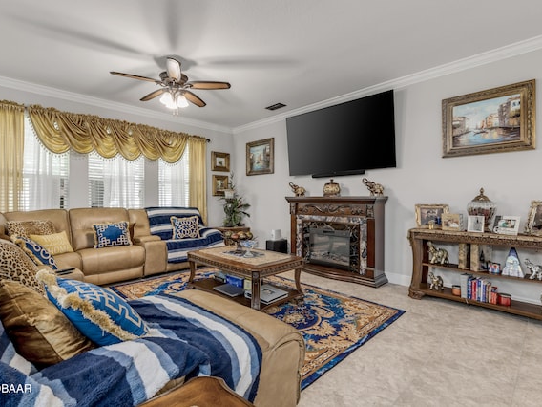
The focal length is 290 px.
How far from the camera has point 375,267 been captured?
148 inches

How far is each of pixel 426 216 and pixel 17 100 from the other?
5435mm

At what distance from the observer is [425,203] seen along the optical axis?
3622 mm

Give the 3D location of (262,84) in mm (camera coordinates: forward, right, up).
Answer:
(3862, -116, 1599)

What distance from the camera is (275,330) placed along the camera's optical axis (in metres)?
1.41

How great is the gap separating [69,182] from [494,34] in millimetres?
5452

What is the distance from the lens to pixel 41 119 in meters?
3.81

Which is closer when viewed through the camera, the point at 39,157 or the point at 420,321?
the point at 420,321

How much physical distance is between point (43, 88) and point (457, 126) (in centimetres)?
535

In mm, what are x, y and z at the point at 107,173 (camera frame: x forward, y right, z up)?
(4538, -2652, 484)

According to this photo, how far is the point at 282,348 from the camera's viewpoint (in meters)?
1.35

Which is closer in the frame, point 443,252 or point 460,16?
point 460,16

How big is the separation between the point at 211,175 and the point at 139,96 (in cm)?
203

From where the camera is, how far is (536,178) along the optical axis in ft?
9.60

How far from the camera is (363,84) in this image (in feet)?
12.9

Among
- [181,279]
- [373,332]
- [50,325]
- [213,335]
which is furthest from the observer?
[181,279]

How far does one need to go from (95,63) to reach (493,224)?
4.69 meters

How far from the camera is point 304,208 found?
452cm

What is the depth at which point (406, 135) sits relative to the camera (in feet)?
12.4

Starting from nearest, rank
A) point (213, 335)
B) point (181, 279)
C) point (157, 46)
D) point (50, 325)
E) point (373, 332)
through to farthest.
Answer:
point (50, 325) → point (213, 335) → point (373, 332) → point (157, 46) → point (181, 279)

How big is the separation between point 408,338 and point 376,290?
122cm

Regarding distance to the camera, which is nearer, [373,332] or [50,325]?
[50,325]

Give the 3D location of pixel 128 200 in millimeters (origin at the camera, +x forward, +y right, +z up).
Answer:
(4770, -2424, 55)
